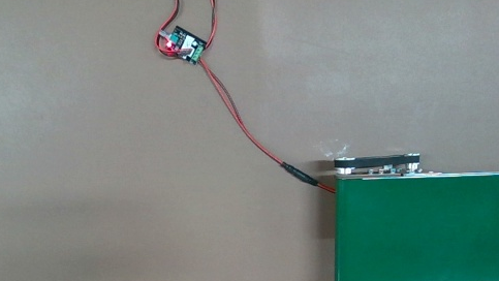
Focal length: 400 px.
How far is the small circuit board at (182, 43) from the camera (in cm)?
55.6
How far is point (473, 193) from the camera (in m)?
0.513
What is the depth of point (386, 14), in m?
0.546
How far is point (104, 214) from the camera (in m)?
0.609
